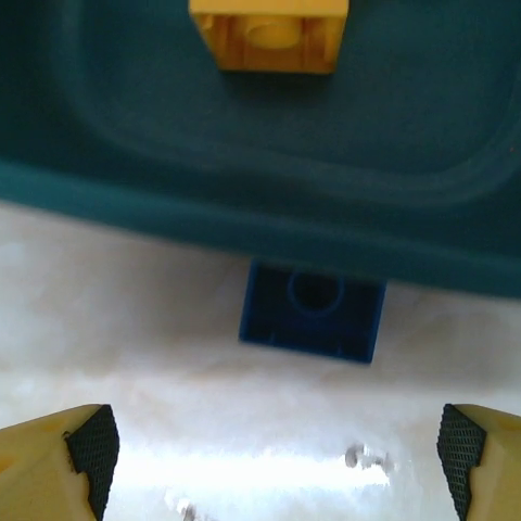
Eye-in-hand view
<question>How far is the blue brick near [309, 315] from where the picture was taken?</question>
<answer>Roughly 0.101m.</answer>
<question>Which direction and how far sideways to align the fingertips with the blue brick near [309, 315]?</question>
<answer>0.007m right.</answer>
